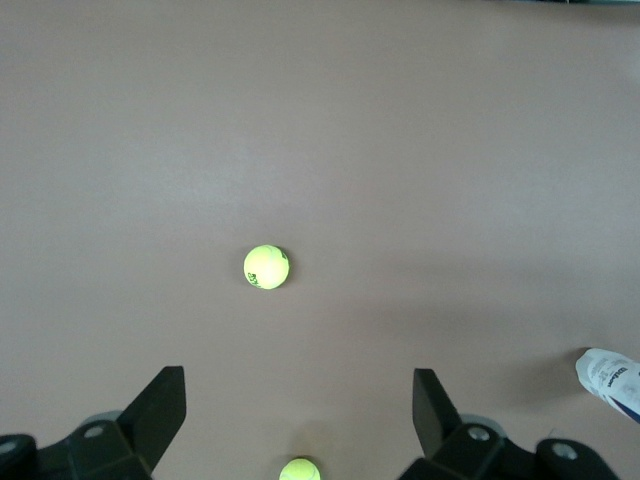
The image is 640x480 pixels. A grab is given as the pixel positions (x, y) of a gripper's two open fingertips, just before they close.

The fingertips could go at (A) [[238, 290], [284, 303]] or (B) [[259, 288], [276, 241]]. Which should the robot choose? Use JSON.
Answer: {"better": "B", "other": "misses"}

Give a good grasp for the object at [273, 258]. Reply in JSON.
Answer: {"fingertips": [[250, 243], [286, 287]]}

